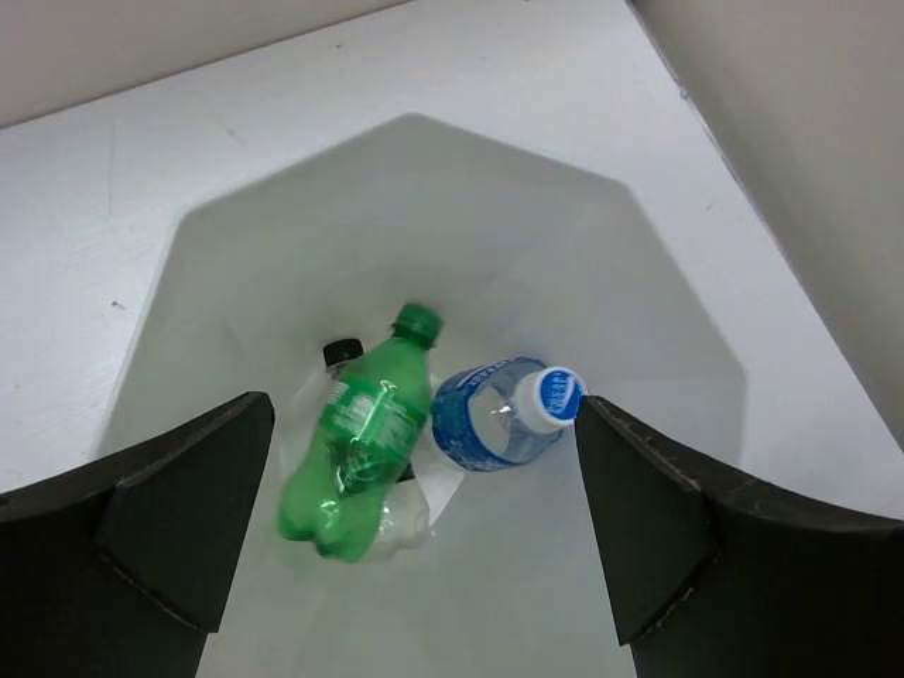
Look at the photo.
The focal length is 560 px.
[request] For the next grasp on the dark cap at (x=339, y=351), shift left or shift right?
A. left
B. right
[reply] A. left
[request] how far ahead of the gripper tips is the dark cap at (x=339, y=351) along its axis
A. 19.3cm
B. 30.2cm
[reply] A. 19.3cm
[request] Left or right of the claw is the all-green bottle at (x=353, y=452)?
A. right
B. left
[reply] B. left
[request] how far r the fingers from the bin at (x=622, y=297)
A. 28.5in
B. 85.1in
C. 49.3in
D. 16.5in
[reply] D. 16.5in
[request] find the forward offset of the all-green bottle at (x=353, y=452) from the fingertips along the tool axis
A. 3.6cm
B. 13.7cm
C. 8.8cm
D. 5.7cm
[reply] C. 8.8cm
